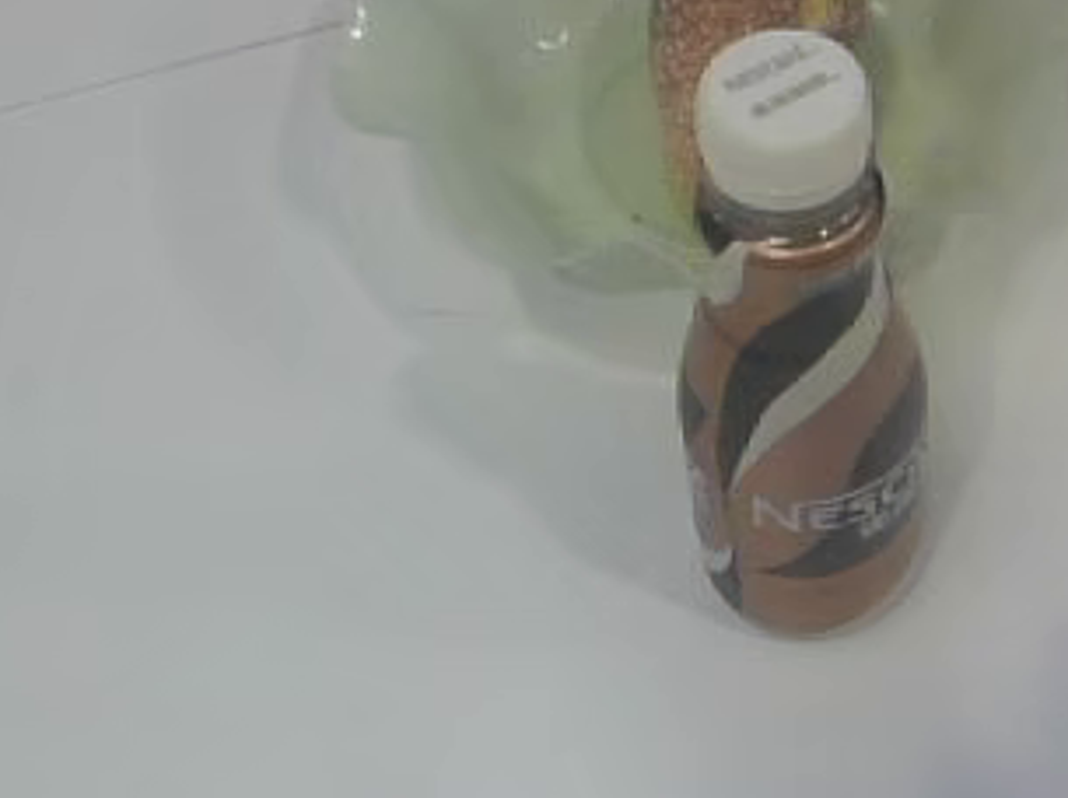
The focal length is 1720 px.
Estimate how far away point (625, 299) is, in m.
0.497
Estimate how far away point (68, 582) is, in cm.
45.4
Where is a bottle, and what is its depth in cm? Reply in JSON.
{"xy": [807, 376], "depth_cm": 35.1}
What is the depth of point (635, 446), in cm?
46.9
